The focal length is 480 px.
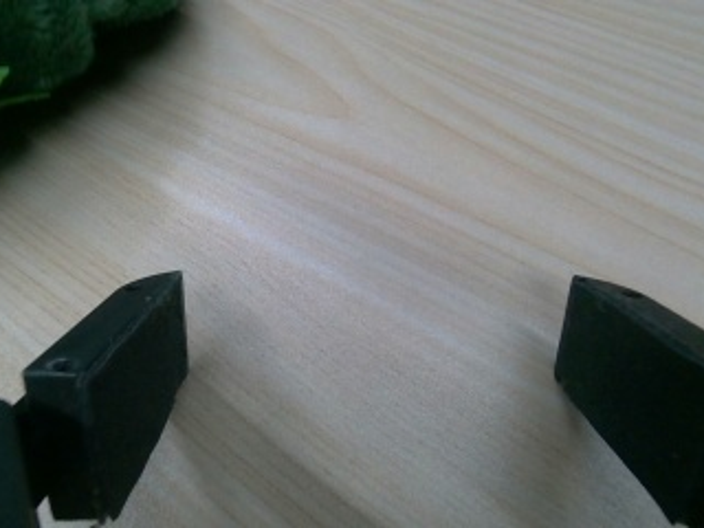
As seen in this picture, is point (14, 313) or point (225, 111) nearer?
point (14, 313)

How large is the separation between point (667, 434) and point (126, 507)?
0.299 ft

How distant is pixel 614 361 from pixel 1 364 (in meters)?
0.12

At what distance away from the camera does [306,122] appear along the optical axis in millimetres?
138

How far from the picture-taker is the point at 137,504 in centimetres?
8.9

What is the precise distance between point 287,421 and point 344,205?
5.6 cm

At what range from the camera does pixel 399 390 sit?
10.3 centimetres

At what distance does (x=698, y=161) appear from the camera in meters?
0.14

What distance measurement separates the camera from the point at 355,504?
91 mm

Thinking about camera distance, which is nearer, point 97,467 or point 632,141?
point 97,467

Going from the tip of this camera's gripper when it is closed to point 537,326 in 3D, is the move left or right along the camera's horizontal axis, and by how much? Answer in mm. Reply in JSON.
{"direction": "right", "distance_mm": 40}

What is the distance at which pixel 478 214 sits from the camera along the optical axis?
126 millimetres

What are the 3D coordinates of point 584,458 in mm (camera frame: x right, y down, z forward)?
(46, 39, 98)

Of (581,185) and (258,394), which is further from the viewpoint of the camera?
(581,185)

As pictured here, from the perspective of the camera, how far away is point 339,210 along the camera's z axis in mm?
124

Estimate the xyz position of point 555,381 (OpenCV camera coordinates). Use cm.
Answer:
(4.4, 2.5, 10.5)

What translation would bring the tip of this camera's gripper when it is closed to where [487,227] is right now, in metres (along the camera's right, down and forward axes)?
(0.032, -0.016, 0.011)

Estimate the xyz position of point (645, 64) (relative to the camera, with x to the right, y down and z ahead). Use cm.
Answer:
(9.4, -6.4, 15.7)

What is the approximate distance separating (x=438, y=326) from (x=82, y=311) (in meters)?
0.08

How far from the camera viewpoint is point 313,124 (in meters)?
0.14

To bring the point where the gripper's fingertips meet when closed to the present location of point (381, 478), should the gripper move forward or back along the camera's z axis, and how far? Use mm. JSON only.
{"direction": "back", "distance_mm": 19}

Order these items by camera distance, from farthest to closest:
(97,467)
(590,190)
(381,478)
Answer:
(590,190) > (381,478) > (97,467)

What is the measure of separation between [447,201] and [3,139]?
0.414 feet

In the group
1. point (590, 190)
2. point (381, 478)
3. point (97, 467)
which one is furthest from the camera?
point (590, 190)

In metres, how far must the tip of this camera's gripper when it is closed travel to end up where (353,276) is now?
0.005

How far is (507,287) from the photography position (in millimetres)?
116

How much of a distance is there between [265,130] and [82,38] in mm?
53
